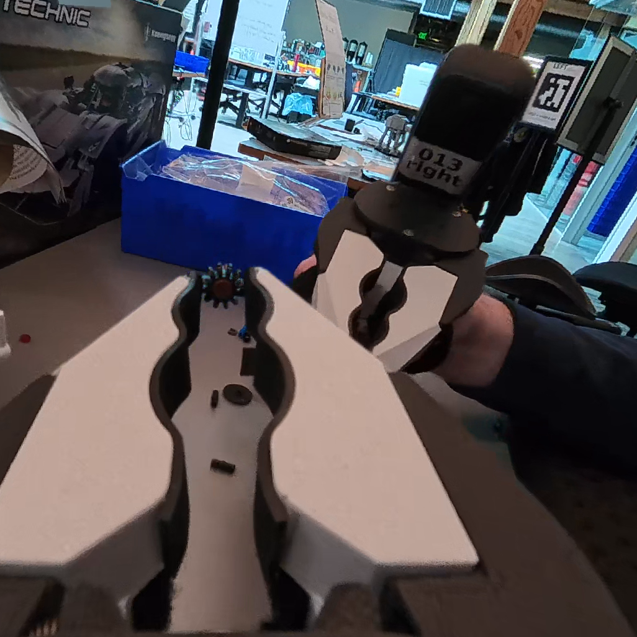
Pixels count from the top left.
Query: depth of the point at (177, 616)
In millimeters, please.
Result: 232 mm
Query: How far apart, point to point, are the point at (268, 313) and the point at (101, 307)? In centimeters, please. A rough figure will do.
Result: 39 cm
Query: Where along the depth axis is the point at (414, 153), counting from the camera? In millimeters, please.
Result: 300 mm
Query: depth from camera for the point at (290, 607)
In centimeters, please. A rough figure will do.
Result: 26 cm
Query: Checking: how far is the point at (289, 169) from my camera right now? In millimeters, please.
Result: 717 mm
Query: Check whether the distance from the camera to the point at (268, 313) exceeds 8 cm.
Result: Yes
